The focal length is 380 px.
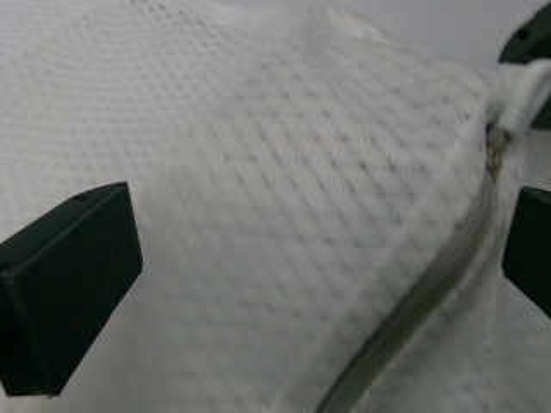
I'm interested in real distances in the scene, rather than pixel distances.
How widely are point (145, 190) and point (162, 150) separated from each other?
0.026 m

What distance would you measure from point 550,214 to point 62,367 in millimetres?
96

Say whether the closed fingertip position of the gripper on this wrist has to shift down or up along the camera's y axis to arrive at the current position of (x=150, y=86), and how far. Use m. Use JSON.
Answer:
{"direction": "up", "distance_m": 0.060}

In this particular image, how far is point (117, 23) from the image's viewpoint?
210 mm

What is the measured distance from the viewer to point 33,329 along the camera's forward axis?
0.061m

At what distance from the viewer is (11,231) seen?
0.140 metres

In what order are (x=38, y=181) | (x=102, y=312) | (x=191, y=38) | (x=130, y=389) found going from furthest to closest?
(x=191, y=38)
(x=38, y=181)
(x=130, y=389)
(x=102, y=312)

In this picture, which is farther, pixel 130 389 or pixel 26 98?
pixel 26 98

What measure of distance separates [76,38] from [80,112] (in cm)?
5.4

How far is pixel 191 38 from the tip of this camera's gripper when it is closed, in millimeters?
143

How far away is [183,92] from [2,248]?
0.432 ft

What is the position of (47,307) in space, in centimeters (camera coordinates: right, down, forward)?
(-3.8, 1.7, 6.5)

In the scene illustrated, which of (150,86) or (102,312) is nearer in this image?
(102,312)

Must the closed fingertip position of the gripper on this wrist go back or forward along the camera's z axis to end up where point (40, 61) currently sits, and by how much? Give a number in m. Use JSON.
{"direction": "forward", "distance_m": 0.085}

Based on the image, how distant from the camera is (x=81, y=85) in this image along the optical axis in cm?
18.8

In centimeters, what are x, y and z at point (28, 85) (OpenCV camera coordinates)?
(-12.0, -5.9, 18.7)

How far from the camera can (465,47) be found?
0.210 metres

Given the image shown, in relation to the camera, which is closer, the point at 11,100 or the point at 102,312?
the point at 102,312

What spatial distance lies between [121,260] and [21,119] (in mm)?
133

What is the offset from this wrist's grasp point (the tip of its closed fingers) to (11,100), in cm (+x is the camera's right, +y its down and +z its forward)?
(-14.1, -5.2, 7.2)

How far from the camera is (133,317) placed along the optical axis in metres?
0.112

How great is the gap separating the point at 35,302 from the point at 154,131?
12.0 cm

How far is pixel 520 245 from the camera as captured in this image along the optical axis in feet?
0.264

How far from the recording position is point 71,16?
213 mm

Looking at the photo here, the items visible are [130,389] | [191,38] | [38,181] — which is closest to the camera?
[130,389]

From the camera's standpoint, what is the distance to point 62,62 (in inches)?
7.68

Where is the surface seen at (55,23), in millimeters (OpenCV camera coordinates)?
(-120, -101, 210)
